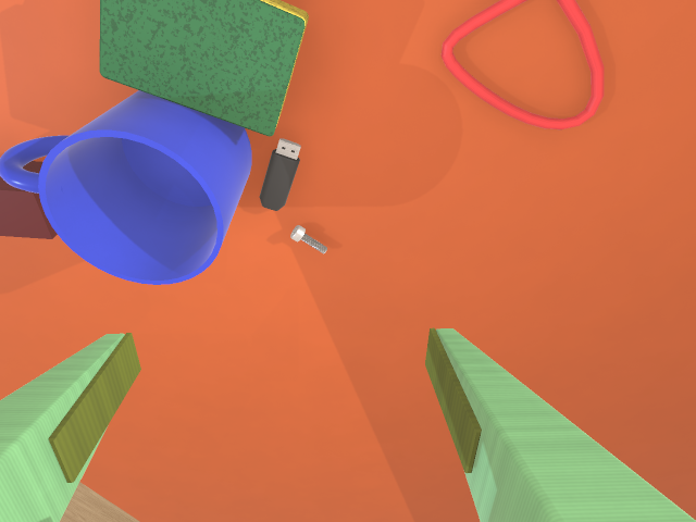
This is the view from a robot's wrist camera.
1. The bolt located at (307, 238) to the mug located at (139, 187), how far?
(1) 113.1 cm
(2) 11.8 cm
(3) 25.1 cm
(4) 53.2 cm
2
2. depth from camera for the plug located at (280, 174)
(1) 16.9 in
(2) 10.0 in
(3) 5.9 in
2
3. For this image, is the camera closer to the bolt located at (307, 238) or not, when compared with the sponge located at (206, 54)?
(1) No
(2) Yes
1
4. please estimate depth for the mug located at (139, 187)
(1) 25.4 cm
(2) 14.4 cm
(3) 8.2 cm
1
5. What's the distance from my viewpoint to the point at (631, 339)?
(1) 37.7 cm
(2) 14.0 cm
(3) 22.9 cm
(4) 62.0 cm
1
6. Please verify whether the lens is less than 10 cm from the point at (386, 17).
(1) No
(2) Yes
1
